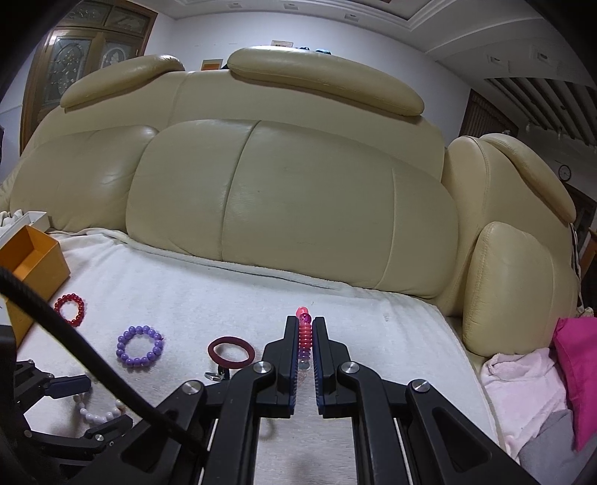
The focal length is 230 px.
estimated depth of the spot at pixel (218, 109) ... 16.3 inches
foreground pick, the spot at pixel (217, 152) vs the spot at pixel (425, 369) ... the spot at pixel (425, 369)
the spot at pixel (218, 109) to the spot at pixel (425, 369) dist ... 24.8 inches
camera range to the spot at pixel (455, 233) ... 17.0 inches
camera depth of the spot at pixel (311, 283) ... 14.0 inches
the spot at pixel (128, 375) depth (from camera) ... 6.2 inches
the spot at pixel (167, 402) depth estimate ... 2.0 inches
